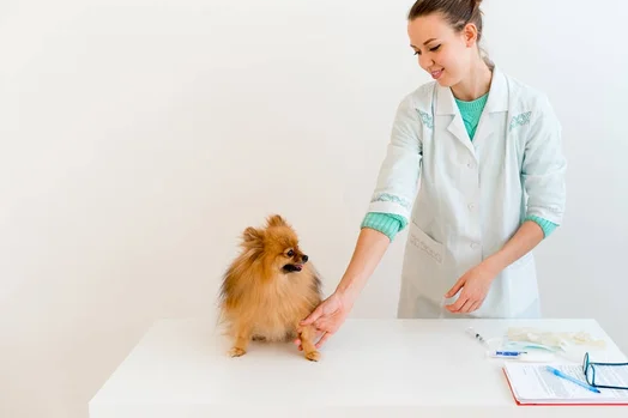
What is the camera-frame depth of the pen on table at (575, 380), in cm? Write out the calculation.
Edge pixels: (546, 367), (599, 393)
True size parallel to the image plane ≈ 13.5 cm
Apparent size = sqrt((599 - 546)^2 + (393 - 367)^2) = 59 px
Focal length ≈ 710 px
Distance = focal length * true size / apparent size = 710 * 13.5 / 59 = 162.5 cm
